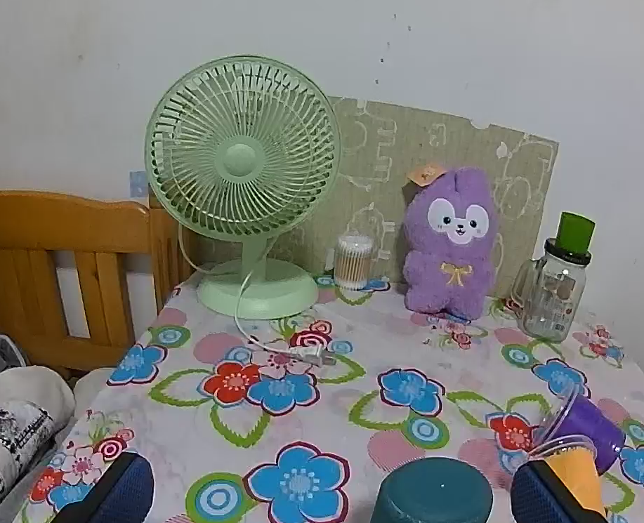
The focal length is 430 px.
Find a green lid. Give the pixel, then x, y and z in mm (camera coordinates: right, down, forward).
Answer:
[574,232], at (342, -51, 517)

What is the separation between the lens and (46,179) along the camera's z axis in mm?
663

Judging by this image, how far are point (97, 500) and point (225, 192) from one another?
398mm

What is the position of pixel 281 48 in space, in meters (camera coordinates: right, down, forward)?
(-0.060, -0.320, 0.587)

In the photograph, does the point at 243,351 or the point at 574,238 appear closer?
the point at 243,351

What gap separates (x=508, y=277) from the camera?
2.255 ft

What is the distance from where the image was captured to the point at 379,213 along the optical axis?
66.9 cm

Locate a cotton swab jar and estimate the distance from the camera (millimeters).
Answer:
[352, 262], 648 millimeters

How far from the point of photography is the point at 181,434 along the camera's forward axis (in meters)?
0.348

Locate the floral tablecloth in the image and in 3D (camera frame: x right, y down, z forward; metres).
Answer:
(325,405), at (0.003, 0.139, 0.403)

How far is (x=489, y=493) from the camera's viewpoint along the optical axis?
19.2 centimetres

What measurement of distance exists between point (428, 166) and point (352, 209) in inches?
5.36

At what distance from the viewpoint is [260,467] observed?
0.322 m

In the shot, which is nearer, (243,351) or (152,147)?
(152,147)

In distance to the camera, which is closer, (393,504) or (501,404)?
(393,504)

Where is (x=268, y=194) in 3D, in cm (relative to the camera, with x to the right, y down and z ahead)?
(-5.7, -7.3, 46.1)

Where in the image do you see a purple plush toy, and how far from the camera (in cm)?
(447, 250), 57.9 cm

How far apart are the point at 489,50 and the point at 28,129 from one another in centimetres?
77.9

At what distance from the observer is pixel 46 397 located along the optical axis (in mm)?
525

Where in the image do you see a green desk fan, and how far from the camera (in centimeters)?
[244,187], 45.1 centimeters

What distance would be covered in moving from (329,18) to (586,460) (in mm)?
624

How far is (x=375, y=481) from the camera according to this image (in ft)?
1.040
